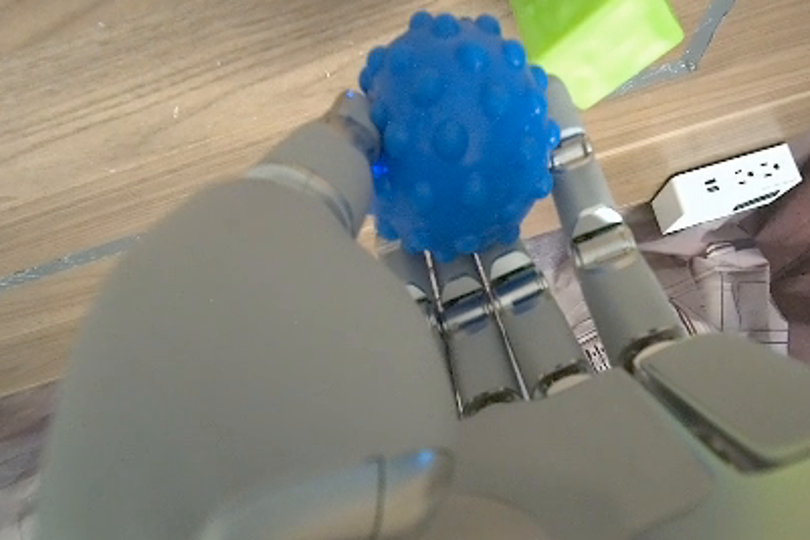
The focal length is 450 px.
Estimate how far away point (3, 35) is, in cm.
17.8
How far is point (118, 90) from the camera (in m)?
0.214
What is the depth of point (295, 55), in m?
0.223
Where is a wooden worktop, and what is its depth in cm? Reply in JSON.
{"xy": [69, 110], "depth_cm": 21.8}
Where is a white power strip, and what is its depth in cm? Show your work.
Location: (732, 189)
Edges: (717, 162), (732, 212)
Size in pixels = √((732 − 717)² + (212 − 162)²) = 52 px
Physical size ≈ 5.9 cm
Distance = focal length × physical size ÷ size in pixels = 450 × 5.9 ÷ 52 = 51.1 cm
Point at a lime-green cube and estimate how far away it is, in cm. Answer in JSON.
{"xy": [590, 3], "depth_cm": 17.8}
